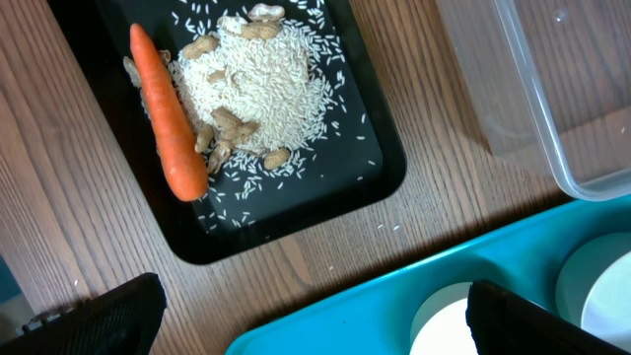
<question>Would a rule saying the gripper must be to the right of the carrot, in the camera's view, be satisfied?</question>
<answer>yes</answer>
<question>When the gripper slides sideways to push the carrot, which side of the gripper trails, right or left, from the camera's view?</question>
<answer>right</answer>
